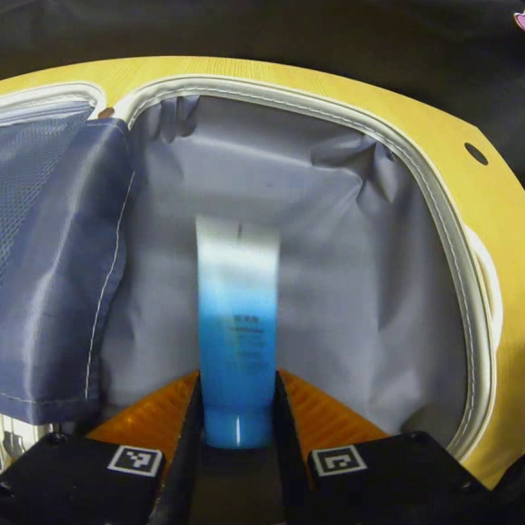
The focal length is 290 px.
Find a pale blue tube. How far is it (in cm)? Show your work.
Location: (252, 306)
Edges: (198, 331), (274, 331)
Apparent size = 274 - 198 = 76 px
Real size ≈ 3.6 cm
Depth = focal length × real size / apparent size = 290 × 3.6 / 76 = 13.7 cm
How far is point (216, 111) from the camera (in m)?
0.183
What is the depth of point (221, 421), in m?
0.115
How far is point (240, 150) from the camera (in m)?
0.207
